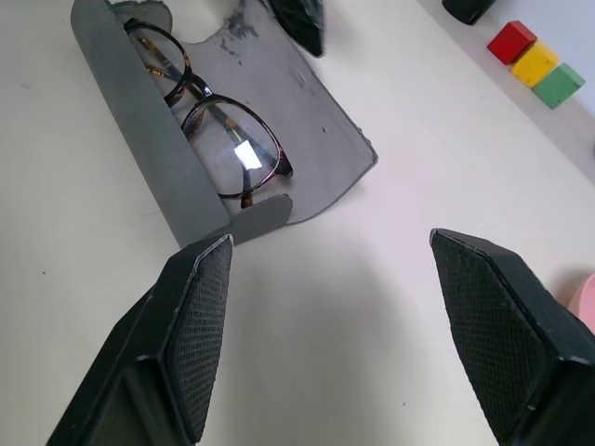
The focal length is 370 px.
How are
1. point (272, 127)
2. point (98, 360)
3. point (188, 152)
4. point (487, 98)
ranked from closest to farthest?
point (98, 360), point (188, 152), point (272, 127), point (487, 98)

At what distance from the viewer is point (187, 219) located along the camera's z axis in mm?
158

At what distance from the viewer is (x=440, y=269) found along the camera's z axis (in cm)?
9.9

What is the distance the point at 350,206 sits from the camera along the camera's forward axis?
0.22 meters

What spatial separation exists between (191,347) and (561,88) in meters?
0.57

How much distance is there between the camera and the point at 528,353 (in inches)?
2.39

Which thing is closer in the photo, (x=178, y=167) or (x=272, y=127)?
(x=178, y=167)

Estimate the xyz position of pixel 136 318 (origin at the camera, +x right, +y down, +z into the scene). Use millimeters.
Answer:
(-28, 17, 64)

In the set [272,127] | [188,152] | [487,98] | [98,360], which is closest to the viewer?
[98,360]

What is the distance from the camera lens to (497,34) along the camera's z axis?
48.3 centimetres

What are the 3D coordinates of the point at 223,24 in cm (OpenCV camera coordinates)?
(-5.1, -14.6, 26.9)

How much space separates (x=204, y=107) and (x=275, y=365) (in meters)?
0.15

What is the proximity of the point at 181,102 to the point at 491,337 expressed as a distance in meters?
0.20

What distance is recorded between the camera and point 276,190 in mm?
205

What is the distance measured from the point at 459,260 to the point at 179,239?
0.12m

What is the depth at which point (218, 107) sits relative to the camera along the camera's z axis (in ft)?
0.71

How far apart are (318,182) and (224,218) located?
0.08 meters

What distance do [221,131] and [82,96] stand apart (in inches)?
2.90

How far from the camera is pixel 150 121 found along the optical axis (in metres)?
0.17

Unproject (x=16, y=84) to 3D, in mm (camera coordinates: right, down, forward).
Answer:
(-136, -68, 179)

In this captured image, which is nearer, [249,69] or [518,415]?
[518,415]

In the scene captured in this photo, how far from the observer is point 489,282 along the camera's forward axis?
0.236 feet

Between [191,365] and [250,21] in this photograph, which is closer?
[191,365]
